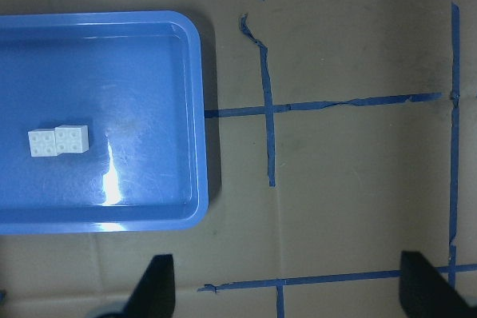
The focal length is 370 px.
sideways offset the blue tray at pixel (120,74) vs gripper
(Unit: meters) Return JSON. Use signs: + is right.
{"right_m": -0.184}
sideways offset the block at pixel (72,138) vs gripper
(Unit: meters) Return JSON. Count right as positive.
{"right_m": -0.241}
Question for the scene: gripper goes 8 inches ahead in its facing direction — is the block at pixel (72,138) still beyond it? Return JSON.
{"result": true}
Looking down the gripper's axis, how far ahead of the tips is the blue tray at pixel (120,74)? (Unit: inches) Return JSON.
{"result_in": 12.3}
